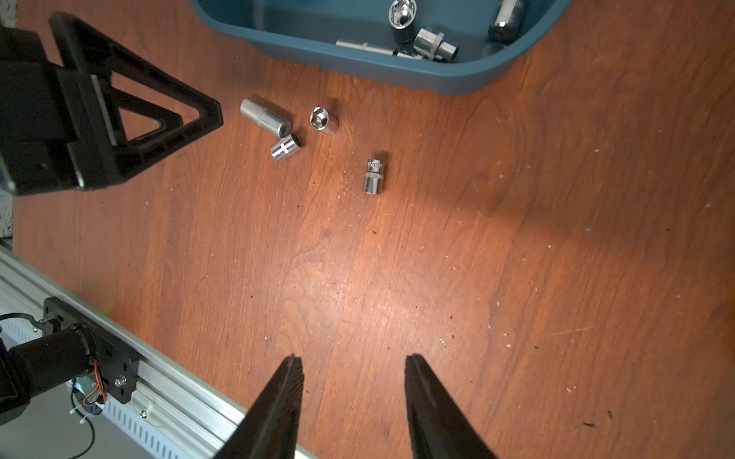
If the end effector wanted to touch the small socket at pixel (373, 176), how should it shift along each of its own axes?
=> It's 1.1 cm to the right, 3.2 cm up and 13.1 cm forward in the gripper's frame.
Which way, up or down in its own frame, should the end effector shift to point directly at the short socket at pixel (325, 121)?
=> You'd move up.
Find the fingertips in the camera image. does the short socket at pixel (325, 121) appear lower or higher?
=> In the camera image, the short socket at pixel (325, 121) appears higher than the fingertips.
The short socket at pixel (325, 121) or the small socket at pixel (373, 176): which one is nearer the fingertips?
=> Closer one's the small socket.
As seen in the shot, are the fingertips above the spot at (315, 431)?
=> Yes.
